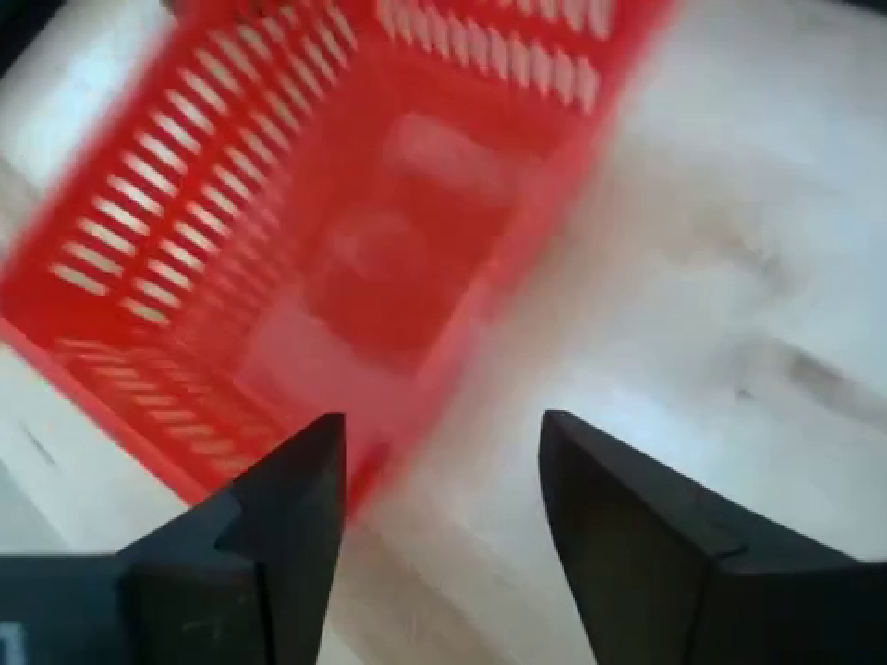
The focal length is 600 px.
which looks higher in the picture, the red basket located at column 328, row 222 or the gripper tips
the red basket located at column 328, row 222
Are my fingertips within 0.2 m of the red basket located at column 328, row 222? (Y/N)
Y
